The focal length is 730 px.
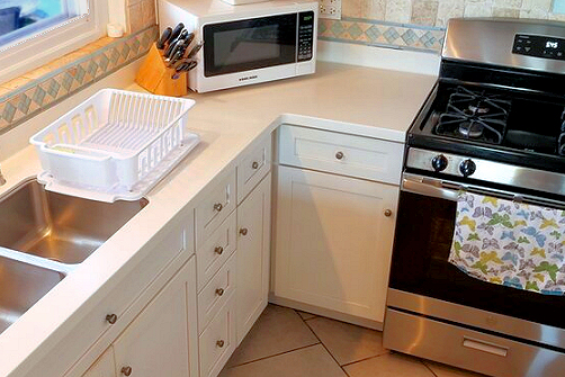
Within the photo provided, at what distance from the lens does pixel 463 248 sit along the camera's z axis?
91.5 inches

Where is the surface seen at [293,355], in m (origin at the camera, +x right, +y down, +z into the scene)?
(0.04, 0.61, 2.71)

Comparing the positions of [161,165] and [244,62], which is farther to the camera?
[244,62]

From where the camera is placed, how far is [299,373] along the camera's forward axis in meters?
2.63

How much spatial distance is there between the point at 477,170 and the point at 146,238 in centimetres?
106

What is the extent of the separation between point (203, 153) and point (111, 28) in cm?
69

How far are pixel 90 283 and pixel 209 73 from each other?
114 cm

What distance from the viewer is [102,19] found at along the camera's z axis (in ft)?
8.23

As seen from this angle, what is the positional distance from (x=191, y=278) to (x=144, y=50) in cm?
100

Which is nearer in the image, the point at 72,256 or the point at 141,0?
the point at 72,256

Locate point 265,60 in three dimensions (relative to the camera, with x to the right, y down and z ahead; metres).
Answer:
(-0.06, -0.46, 2.61)

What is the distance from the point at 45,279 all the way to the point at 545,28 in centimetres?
190

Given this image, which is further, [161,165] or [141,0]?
[141,0]

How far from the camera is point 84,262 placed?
1.63m

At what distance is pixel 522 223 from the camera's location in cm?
222

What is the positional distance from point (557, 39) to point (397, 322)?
44.3 inches

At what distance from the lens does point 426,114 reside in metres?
2.45

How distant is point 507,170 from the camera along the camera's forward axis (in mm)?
2207

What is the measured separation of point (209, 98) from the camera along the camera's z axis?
2552mm

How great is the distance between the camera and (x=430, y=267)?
8.02 ft

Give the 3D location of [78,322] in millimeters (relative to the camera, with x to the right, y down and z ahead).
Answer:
(-423, 277, 1496)
